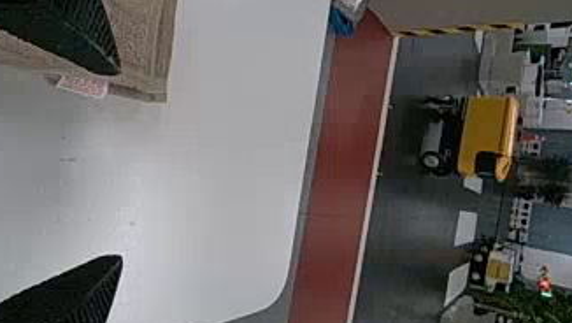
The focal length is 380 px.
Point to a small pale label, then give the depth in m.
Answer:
(83, 86), 0.217 m

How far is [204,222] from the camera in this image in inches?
13.11

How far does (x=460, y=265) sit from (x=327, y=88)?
228.15 inches

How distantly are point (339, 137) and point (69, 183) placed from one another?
2.16 metres

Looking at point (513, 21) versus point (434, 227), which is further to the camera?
point (434, 227)

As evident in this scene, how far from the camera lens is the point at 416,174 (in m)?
3.85

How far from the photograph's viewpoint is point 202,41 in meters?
0.31

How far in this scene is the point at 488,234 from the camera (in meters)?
9.32

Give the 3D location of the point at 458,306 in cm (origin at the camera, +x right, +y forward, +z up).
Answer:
(298.1, 667.6, -250.8)

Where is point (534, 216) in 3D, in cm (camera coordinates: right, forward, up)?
(833.5, 1309.7, -186.5)

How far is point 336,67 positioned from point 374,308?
2154 mm

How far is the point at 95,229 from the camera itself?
25.1 cm

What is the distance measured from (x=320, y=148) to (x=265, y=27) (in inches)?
70.22

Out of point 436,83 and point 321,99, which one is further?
point 436,83

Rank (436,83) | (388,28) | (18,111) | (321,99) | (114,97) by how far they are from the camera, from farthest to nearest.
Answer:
(436,83)
(388,28)
(321,99)
(114,97)
(18,111)

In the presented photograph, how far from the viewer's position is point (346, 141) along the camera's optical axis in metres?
2.42

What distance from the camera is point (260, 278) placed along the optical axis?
0.41 metres

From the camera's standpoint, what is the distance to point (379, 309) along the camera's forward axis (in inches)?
134.19
